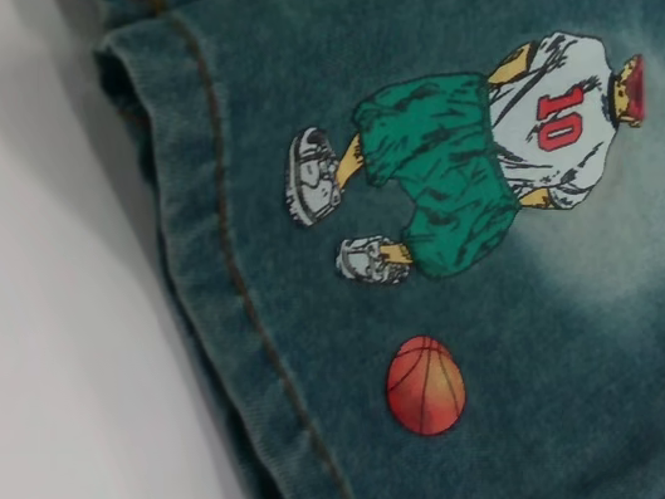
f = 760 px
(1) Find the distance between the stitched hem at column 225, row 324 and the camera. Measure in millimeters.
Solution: 187
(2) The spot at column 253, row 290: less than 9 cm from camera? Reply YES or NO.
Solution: NO
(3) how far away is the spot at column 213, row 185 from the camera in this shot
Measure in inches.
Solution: 7.3
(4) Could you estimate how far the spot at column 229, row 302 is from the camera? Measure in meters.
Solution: 0.188
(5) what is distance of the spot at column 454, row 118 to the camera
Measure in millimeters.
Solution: 240
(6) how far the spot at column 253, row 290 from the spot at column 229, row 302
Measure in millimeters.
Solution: 7
